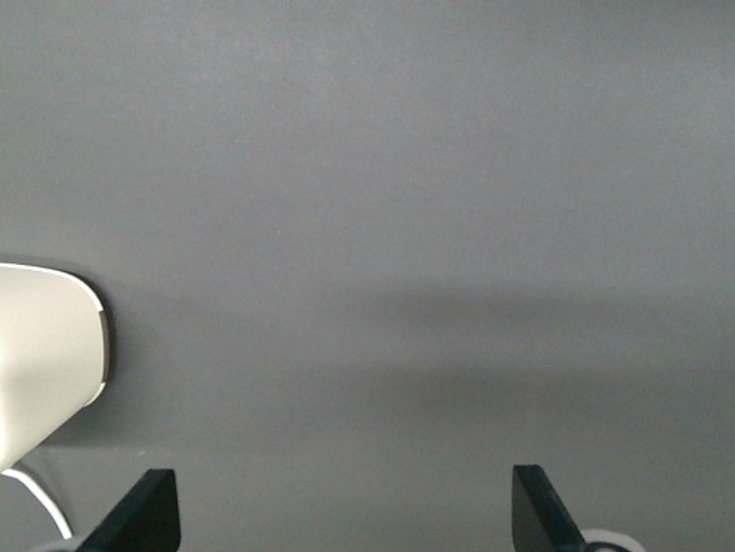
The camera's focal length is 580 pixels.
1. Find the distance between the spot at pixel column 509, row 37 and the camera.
~47.5 cm
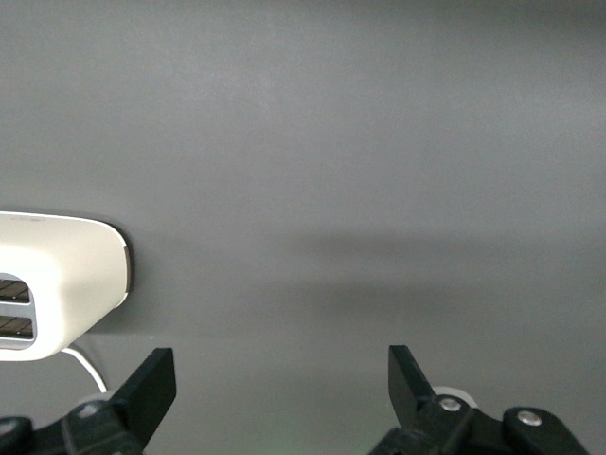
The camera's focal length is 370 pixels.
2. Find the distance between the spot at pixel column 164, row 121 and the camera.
~48.9 cm
